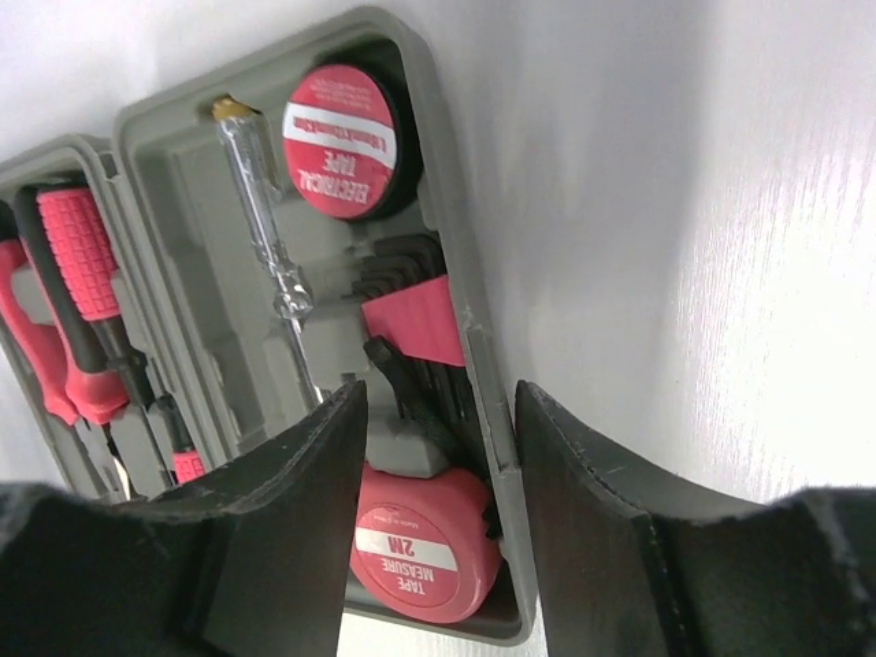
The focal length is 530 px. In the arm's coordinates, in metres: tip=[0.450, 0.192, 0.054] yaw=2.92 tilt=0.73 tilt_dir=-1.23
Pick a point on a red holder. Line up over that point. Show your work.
Red holder: at (411, 323)
Where the gripper would land: (461, 374)
Offset right in the picture ≈ -0.016 m
Offset up in the picture ≈ 0.015 m
Picture right, in the arm's axes = (cos(yaw), sin(yaw)) = (cos(2.92), sin(2.92)) = (-0.976, 0.220)
Picture up, in the arm's axes = (-sin(yaw), cos(yaw)) = (-0.220, -0.976)
Move = offset right · picture right + offset up · picture up = -0.016 · (-0.976, 0.220) + 0.015 · (-0.220, -0.976) = (0.012, -0.018) m
Goal = tip + move = (0.450, 0.192) + (0.012, -0.018) = (0.462, 0.174) m
Distance to move = √(0.012² + (-0.018)²) = 0.022 m
Already lined up (within 0.02 m)? 0.022 ≥ 0.02, so no
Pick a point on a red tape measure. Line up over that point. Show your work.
Red tape measure: at (418, 542)
Where the gripper would land: (461, 374)
Offset right in the picture ≈ -0.012 m
Offset up in the picture ≈ -0.060 m
Picture right, in the arm's axes = (cos(yaw), sin(yaw)) = (cos(2.92), sin(2.92)) = (-0.976, 0.220)
Picture up, in the arm's axes = (-sin(yaw), cos(yaw)) = (-0.220, -0.976)
Move = offset right · picture right + offset up · picture up = -0.012 · (-0.976, 0.220) + (-0.060) · (-0.220, -0.976) = (0.025, 0.056) m
Goal = tip + move = (0.450, 0.192) + (0.025, 0.056) = (0.475, 0.248) m
Distance to move = √(0.025² + 0.056²) = 0.061 m
Already lined up (within 0.02 m)? 0.061 ≥ 0.02, so no
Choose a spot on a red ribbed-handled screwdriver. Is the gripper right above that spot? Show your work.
Red ribbed-handled screwdriver: at (80, 226)
Where the gripper would land: (461, 374)
Offset right in the picture ≈ -0.156 m
Offset up in the picture ≈ 0.042 m
Picture right, in the arm's axes = (cos(yaw), sin(yaw)) = (cos(2.92), sin(2.92)) = (-0.976, 0.220)
Picture up, in the arm's axes = (-sin(yaw), cos(yaw)) = (-0.220, -0.976)
Move = offset right · picture right + offset up · picture up = -0.156 · (-0.976, 0.220) + 0.042 · (-0.220, -0.976) = (0.143, -0.075) m
Goal = tip + move = (0.450, 0.192) + (0.143, -0.075) = (0.593, 0.117) m
Distance to move = √(0.143² + (-0.075)²) = 0.161 m
Lined up (within 0.02 m)? 0.161 ≥ 0.02, so no
